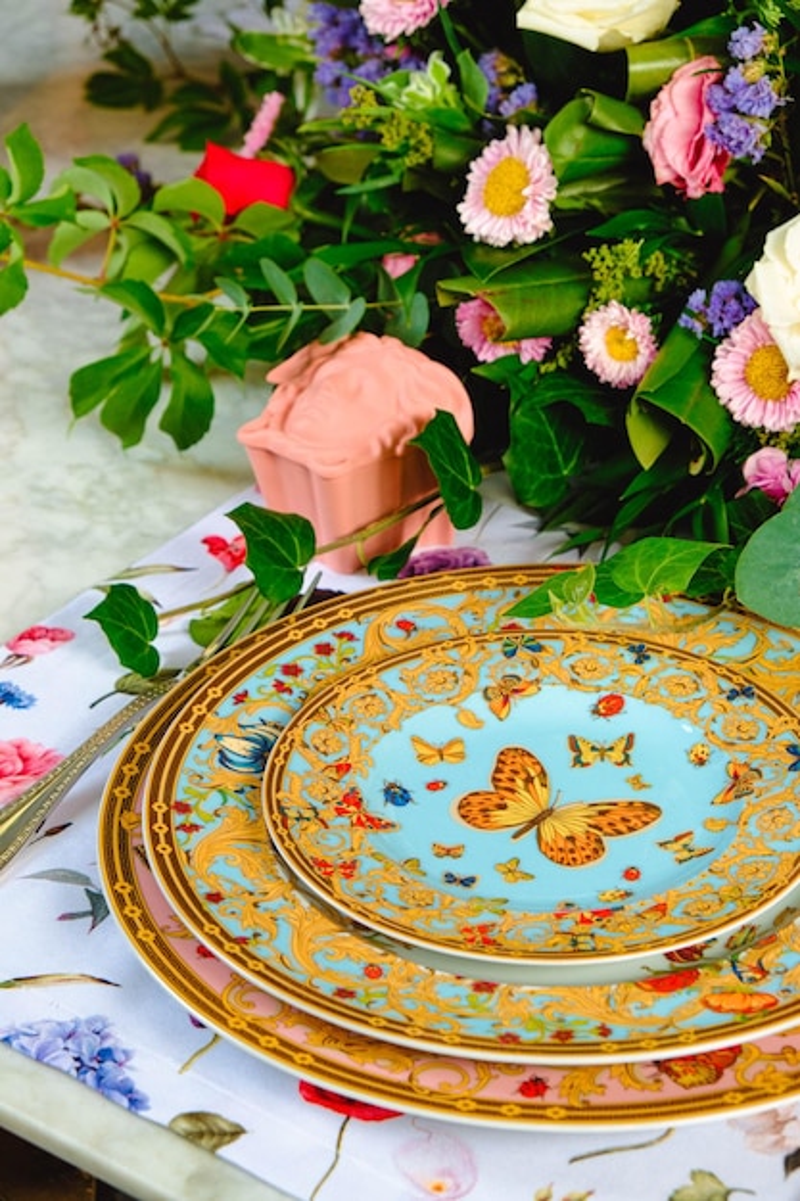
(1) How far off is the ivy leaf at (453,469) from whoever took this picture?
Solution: 1028 mm.
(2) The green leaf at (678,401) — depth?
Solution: 1008 mm.
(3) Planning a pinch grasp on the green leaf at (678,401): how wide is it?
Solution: 37 mm.
